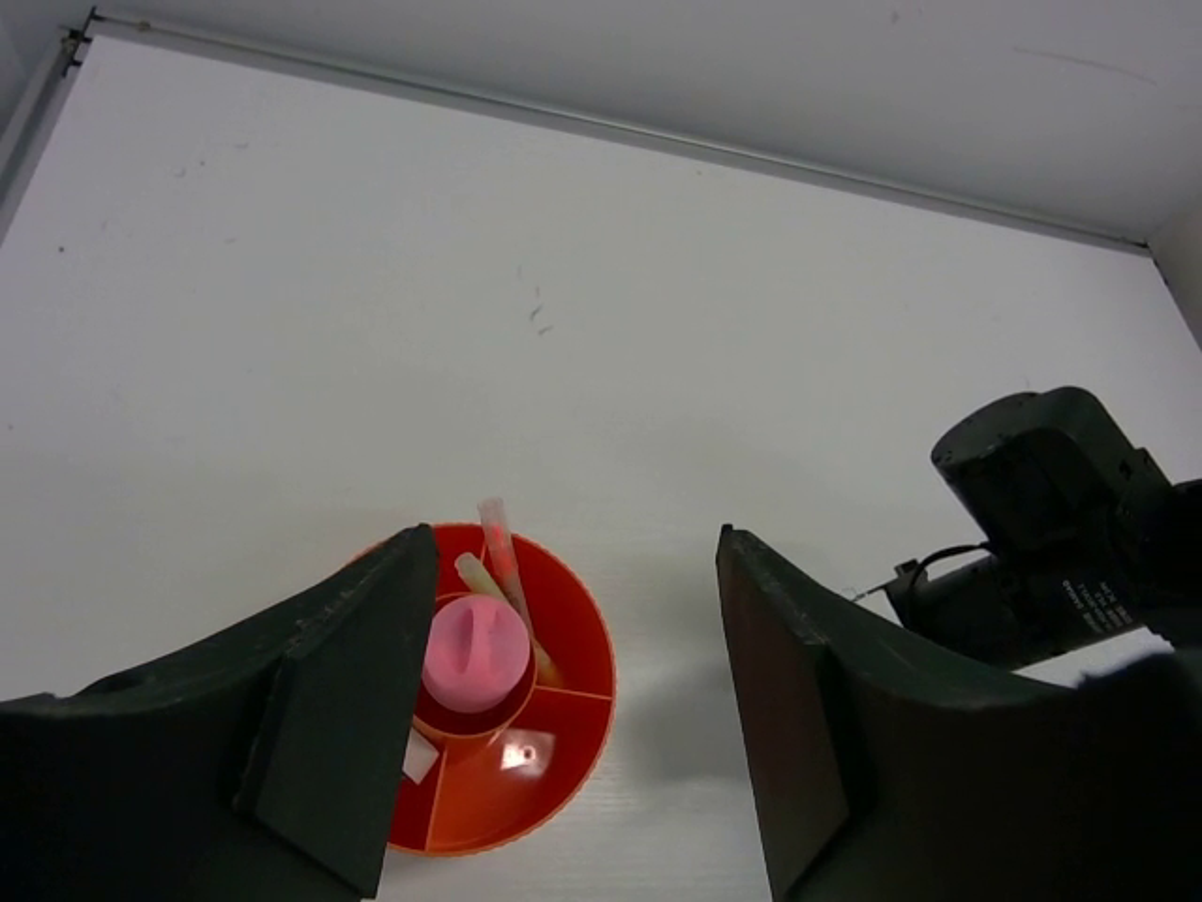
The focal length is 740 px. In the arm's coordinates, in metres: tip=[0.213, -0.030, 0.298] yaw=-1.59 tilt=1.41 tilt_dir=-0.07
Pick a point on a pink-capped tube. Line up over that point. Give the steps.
Pink-capped tube: pixel (472, 653)
Spot straight below the gripper: (475, 703)
Gap right in the picture ≈ -0.004 m
Gap up in the picture ≈ 0.016 m
Picture right, in the arm's axes = (cos(yaw), sin(yaw)) = (cos(-1.59), sin(-1.59)) = (-0.019, -1.000)
Picture up, in the arm's axes = (-sin(yaw), cos(yaw)) = (1.000, -0.019)
Move = gap right × picture right + gap up × picture up = -0.004 × (-0.019, -1.000) + 0.016 × (1.000, -0.019) = (0.016, 0.004) m
Target = tip + move = (0.213, -0.030) + (0.016, 0.004) = (0.229, -0.026) m
Distance to move = √(0.016² + 0.004²) = 0.016 m
Lined up to begin with (within 0.02 m)? 0.016 < 0.02, so yes
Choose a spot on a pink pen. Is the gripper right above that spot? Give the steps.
Pink pen: pixel (502, 549)
Spot straight below the gripper: (475, 703)
Gap right in the picture ≈ 0.012 m
Gap up in the picture ≈ 0.083 m
Picture right, in the arm's axes = (cos(yaw), sin(yaw)) = (cos(-1.59), sin(-1.59)) = (-0.019, -1.000)
Picture up, in the arm's axes = (-sin(yaw), cos(yaw)) = (1.000, -0.019)
Move = gap right × picture right + gap up × picture up = 0.012 × (-0.019, -1.000) + 0.083 × (1.000, -0.019) = (0.083, -0.014) m
Target = tip + move = (0.213, -0.030) + (0.083, -0.014) = (0.296, -0.044) m
Distance to move = √(0.083² + (-0.014)²) = 0.084 m
Lined up (within 0.02 m)? 0.084 ≥ 0.02, so no
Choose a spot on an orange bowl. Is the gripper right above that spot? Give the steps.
Orange bowl: pixel (596, 649)
Spot straight below the gripper: (475, 703)
Gap right in the picture ≈ 0.063 m
Gap up in the picture ≈ 0.040 m
Picture right, in the arm's axes = (cos(yaw), sin(yaw)) = (cos(-1.59), sin(-1.59)) = (-0.019, -1.000)
Picture up, in the arm's axes = (-sin(yaw), cos(yaw)) = (1.000, -0.019)
Move = gap right × picture right + gap up × picture up = 0.063 × (-0.019, -1.000) + 0.040 × (1.000, -0.019) = (0.039, -0.064) m
Target = tip + move = (0.213, -0.030) + (0.039, -0.064) = (0.252, -0.094) m
Distance to move = √(0.039² + (-0.064)²) = 0.075 m
Lined up (within 0.02 m)? 0.075 ≥ 0.02, so no
